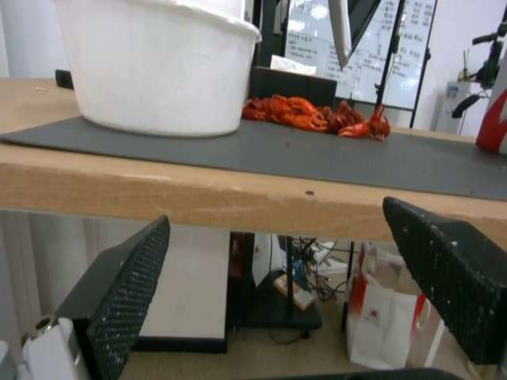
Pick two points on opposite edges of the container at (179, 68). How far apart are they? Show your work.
Physical size ≈ 18.2 cm
Opposite edges: (70, 68), (249, 68)
Size in pixels = 249 - 70 = 179 px
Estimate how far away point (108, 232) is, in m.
0.871
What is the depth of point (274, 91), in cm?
64.2
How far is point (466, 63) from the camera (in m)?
2.599
